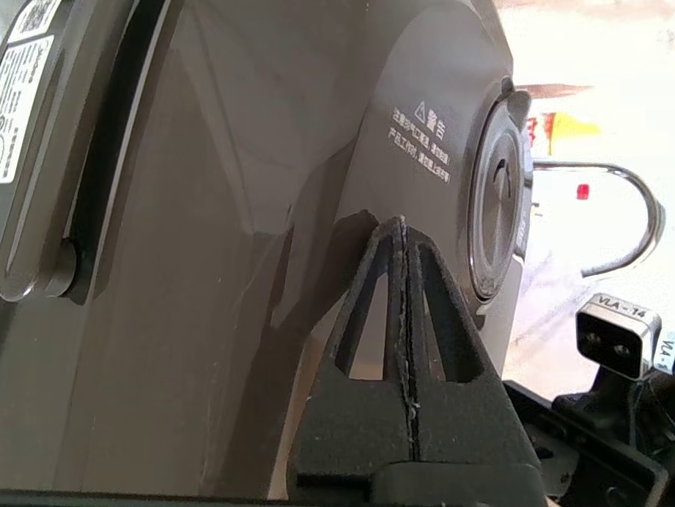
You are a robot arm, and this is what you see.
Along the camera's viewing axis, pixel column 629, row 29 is 18 inches out.
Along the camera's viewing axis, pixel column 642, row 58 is 20 inches out.
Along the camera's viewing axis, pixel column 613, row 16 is 17 inches out.
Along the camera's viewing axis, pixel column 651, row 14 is 17 inches out.
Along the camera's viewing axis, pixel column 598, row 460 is 10 inches out.
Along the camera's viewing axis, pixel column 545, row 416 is 11 inches out.
